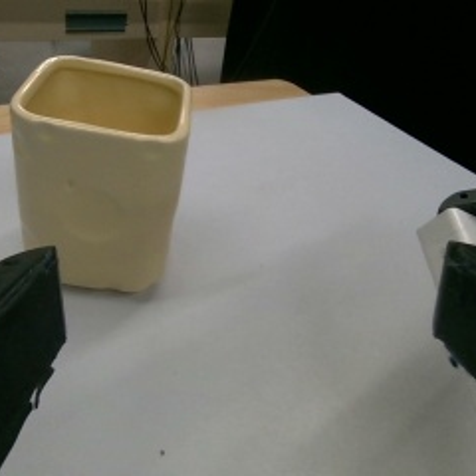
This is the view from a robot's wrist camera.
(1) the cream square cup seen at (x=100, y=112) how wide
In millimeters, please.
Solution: About 79 mm
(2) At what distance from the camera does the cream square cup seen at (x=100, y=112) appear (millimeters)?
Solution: About 258 mm
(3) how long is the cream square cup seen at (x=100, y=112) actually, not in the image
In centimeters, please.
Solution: About 12.8 cm
